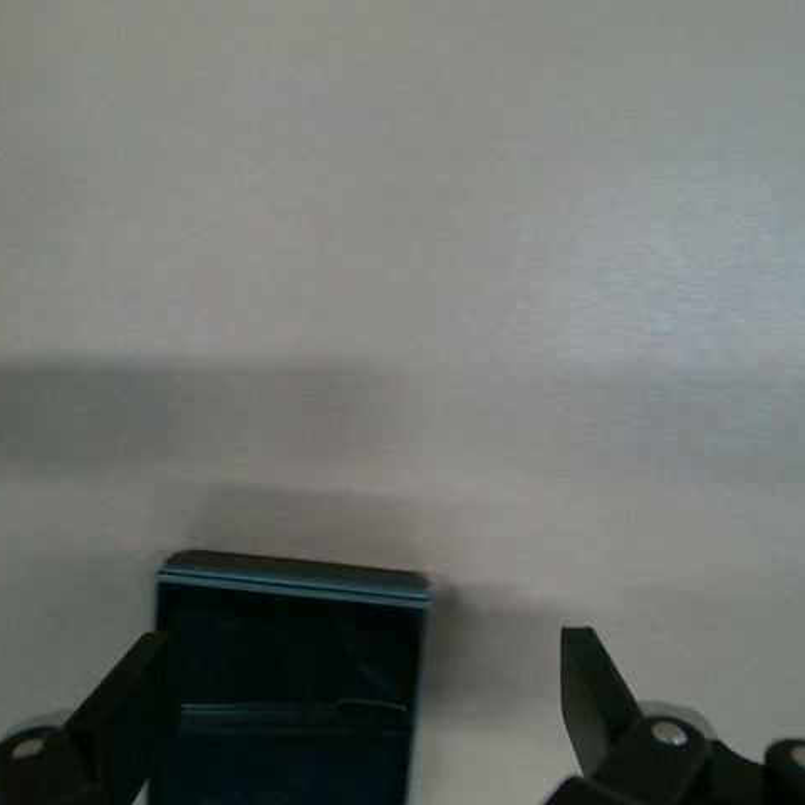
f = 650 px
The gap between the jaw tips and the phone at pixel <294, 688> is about 1 inch.
